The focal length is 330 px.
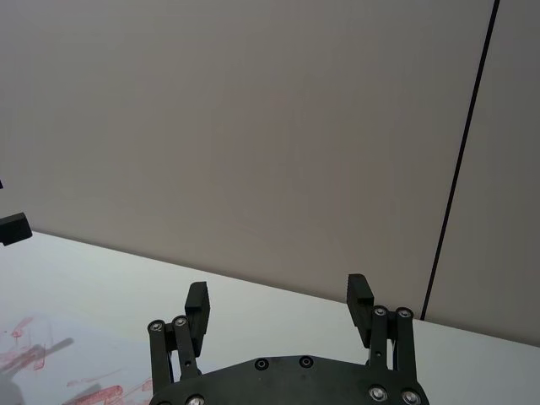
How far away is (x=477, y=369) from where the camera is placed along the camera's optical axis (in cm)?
35.6

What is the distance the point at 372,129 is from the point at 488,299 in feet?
0.80

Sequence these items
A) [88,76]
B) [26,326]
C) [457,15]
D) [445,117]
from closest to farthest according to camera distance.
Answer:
1. [457,15]
2. [445,117]
3. [26,326]
4. [88,76]

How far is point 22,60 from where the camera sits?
1.615ft

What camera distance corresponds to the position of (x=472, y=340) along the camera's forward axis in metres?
0.39

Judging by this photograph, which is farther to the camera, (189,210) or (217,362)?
(189,210)

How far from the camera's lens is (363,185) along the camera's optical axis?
0.39 meters

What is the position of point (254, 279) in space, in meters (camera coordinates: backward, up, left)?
(-0.497, -0.115, 0.021)

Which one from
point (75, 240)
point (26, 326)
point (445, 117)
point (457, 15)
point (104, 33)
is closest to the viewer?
point (457, 15)

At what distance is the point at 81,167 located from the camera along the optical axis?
0.53 meters

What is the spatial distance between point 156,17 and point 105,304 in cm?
37.2

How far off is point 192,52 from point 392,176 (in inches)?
10.96

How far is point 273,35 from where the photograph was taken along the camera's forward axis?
0.36 metres

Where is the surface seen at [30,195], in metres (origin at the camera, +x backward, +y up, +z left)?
(-0.598, 0.014, 0.431)

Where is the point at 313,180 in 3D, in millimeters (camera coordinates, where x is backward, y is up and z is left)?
(-408, 27, -55)

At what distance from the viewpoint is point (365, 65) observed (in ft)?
1.12

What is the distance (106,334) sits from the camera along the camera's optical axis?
1.287ft

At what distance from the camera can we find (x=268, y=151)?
414 millimetres

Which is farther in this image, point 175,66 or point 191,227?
point 191,227

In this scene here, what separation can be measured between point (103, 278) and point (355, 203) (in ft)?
1.24

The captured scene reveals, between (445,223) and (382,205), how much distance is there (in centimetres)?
7.1

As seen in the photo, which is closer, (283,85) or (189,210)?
(283,85)
